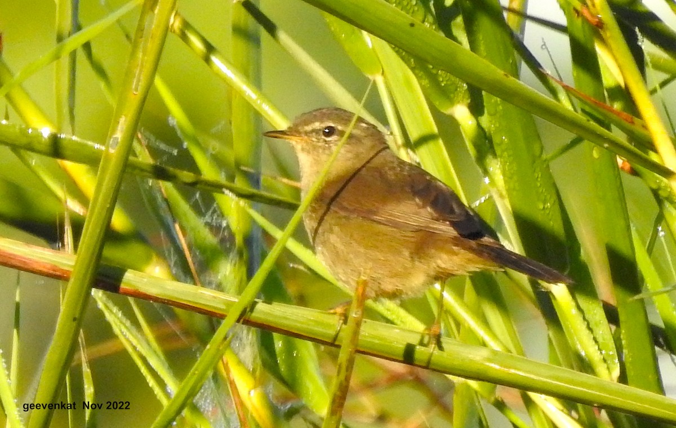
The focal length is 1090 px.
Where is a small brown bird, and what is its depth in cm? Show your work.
Pixel: (389, 214)
Edges: (267, 132), (570, 281)
Size in the image = sqrt((570 - 267)^2 + (281 - 132)^2) = 338 px
Real size ≈ 11.0 cm
Distance = focal length * real size / size in the image = 1090 * 11.0 / 338 = 35.5 cm
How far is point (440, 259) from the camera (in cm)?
33.3
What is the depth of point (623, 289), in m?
0.28
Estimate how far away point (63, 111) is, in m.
0.28
